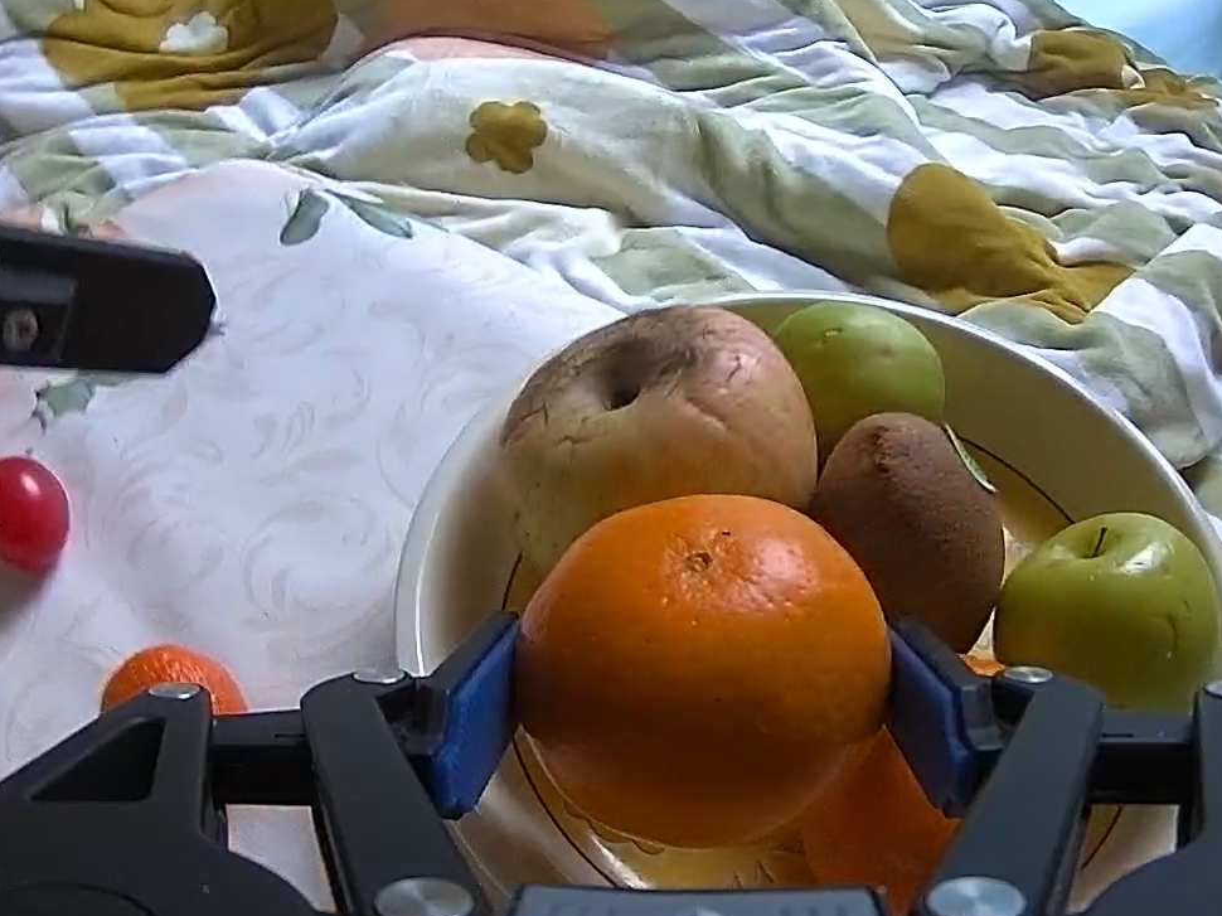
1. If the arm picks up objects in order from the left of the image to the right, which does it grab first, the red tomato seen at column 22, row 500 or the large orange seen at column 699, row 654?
the red tomato
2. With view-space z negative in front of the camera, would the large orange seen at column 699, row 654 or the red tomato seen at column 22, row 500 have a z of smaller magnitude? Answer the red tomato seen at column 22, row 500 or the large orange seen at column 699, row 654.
the large orange
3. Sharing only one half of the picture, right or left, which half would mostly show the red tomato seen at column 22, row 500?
left
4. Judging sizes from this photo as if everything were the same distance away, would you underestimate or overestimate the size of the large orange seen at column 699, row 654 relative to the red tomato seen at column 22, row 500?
overestimate
